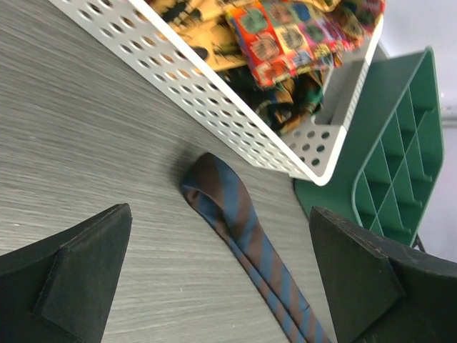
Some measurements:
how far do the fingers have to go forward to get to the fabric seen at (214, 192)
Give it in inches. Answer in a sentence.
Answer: I'd say 2.6 inches.
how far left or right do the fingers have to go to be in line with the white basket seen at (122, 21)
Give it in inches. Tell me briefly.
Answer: Probably 2.1 inches to the left.
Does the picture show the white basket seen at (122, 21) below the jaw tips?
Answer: No.
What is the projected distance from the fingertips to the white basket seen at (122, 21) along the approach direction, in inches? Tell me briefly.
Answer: 3.7 inches.
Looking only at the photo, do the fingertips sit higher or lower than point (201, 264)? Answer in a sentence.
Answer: The fingertips are higher in the photo.
